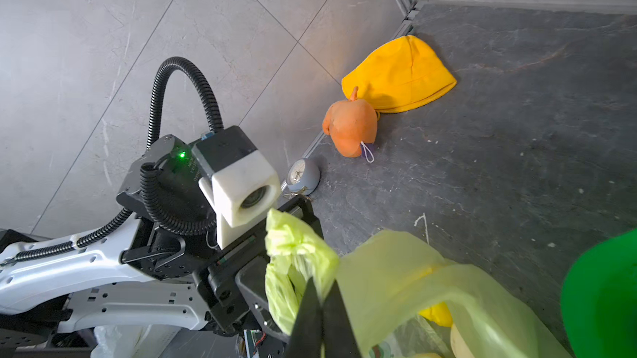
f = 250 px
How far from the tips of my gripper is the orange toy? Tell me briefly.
Estimated at 40.8 centimetres.
